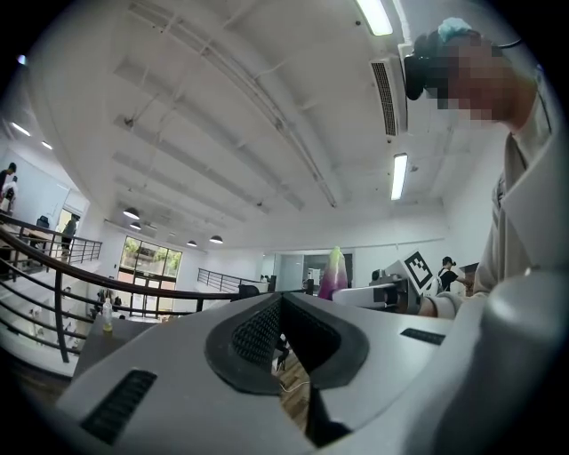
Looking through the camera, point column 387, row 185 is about 9ft away.
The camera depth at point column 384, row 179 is 8ft.
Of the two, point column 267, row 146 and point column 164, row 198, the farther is point column 164, row 198.
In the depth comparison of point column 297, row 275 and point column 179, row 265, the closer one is point column 297, row 275.
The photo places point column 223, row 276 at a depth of 20ft.
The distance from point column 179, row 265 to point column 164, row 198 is 14ft.
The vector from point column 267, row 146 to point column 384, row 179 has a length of 9ft.
